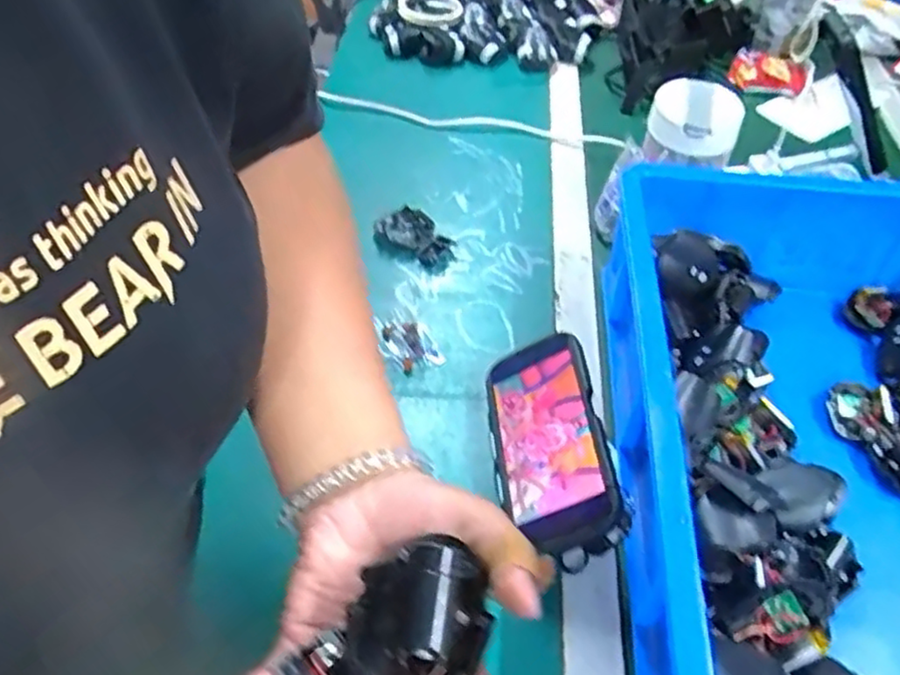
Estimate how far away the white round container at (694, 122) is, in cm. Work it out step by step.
Edge pixels: (646, 120), (744, 120)
Real span ≈ 9.2 cm
Span in pixels = 744 - 646 = 98 px
Focal length ≈ 690 px
Distance from the camera = focal length × real span / span in pixels = 690 × 9.2 / 98 = 64.8 cm
